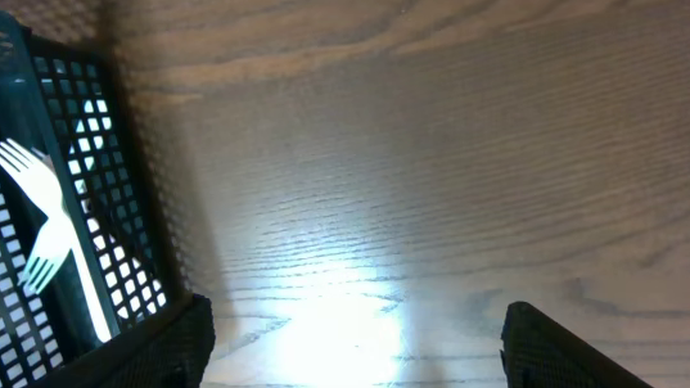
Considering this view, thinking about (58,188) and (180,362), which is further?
(58,188)

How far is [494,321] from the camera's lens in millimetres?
314

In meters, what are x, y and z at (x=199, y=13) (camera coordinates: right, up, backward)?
(-0.102, 0.127, -0.289)

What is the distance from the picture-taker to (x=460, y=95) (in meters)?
0.279

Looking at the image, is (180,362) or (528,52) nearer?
(180,362)

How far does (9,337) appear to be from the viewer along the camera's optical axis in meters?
0.311

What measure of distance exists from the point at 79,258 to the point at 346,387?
23.2 centimetres

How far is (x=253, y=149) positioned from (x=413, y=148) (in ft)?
0.380

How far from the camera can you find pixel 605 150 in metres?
0.275

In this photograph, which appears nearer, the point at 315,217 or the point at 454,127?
the point at 454,127

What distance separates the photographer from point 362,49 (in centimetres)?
28.1

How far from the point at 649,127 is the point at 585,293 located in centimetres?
12.4

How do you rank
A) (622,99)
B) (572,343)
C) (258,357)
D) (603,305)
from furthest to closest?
1. (258,357)
2. (603,305)
3. (622,99)
4. (572,343)

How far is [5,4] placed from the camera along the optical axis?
30.5cm

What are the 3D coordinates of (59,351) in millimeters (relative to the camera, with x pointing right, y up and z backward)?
(-230, -127, -344)

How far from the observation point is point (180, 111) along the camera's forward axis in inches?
12.10

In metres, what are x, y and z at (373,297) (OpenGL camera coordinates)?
(0.022, -0.079, -0.322)

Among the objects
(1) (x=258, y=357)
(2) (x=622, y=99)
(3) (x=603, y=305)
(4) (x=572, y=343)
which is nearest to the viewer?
(4) (x=572, y=343)

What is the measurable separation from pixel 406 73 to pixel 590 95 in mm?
122

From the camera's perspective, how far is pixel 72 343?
352 millimetres

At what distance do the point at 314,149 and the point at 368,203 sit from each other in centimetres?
5.5

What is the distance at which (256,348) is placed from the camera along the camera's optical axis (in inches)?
13.64

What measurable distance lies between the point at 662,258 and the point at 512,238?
4.11 inches
